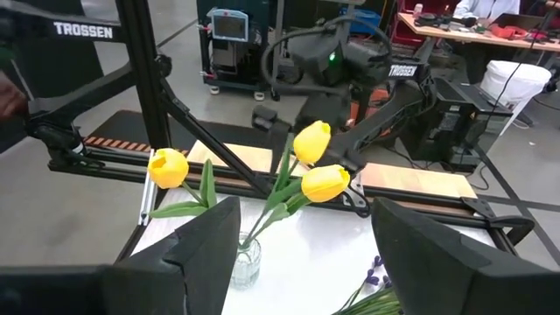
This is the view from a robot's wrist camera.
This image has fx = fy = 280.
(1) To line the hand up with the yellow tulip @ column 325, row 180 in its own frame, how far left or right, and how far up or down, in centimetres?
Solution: Move 3.2 centimetres to the right and 6.0 centimetres down.
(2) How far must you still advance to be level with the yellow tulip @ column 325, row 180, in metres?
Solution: Around 0.154 metres to go.
